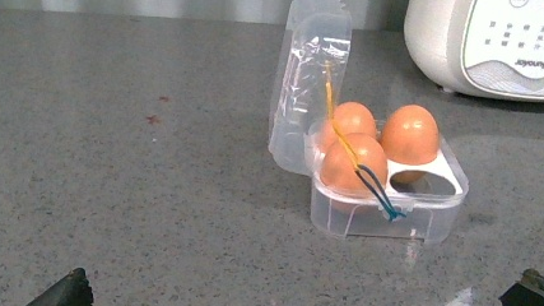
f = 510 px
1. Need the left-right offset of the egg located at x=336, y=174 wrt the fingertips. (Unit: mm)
Right: 44 millimeters.
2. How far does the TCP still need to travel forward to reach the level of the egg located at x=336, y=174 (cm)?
19.8 centimeters.
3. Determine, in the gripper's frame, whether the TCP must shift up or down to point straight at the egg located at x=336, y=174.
Down.
